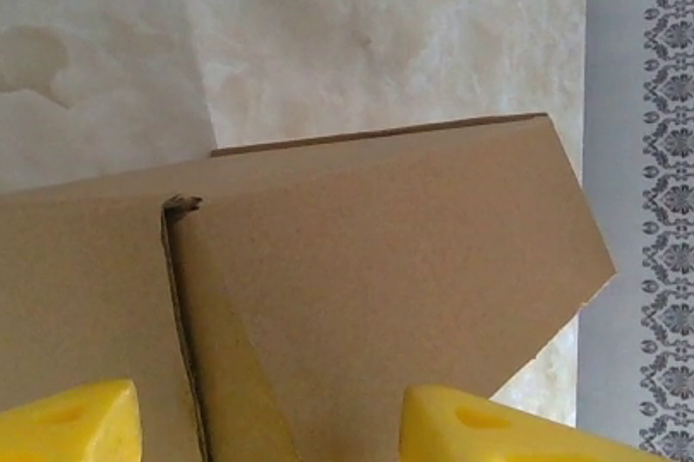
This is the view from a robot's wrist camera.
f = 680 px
How much should the hand move in the plane normal to the approach direction to point right at the brown cardboard box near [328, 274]? -> For a straight-on approach to the brown cardboard box, shift the end effector 1.0 centimeters to the right and 0.4 centimeters up.
If the end effector travels 1.6 centimeters straight along where it's pointed, does it stop short of the brown cardboard box? (Y/N) -> Y
